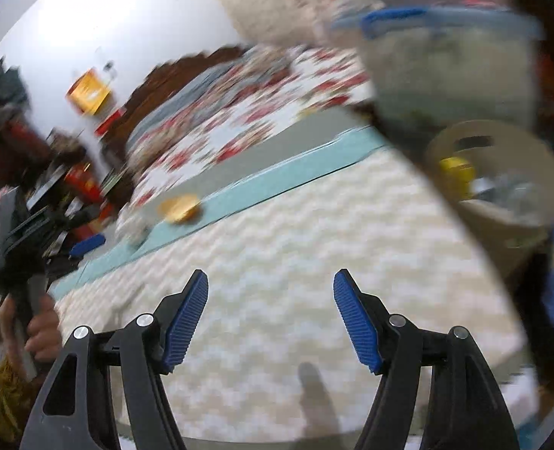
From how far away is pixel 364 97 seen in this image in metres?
0.583

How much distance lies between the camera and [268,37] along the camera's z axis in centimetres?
154.5

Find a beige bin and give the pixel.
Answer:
(498, 171)

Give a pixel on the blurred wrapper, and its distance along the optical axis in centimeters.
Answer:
(132, 226), 37.6 centimeters

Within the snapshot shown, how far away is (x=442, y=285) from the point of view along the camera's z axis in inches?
5.52

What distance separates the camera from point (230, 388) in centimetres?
15.5

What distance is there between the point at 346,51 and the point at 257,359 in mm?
1490

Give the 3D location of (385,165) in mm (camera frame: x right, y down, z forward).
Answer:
(132, -71, 257)

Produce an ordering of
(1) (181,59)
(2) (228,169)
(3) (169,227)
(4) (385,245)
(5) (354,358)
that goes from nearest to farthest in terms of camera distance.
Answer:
(5) (354,358) < (4) (385,245) < (3) (169,227) < (2) (228,169) < (1) (181,59)

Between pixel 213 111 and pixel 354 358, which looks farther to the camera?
pixel 213 111

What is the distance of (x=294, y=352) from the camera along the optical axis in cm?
16.1

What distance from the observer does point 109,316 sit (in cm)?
27.8

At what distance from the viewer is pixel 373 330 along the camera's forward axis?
0.234 ft

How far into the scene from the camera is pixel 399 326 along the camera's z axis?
69mm

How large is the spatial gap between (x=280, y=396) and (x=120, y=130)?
8.085ft

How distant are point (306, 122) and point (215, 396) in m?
0.485

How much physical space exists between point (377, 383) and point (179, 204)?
0.385 m

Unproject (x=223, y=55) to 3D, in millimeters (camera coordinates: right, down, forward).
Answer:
(-523, -1703, 1864)

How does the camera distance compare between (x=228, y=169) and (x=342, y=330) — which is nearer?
(x=342, y=330)
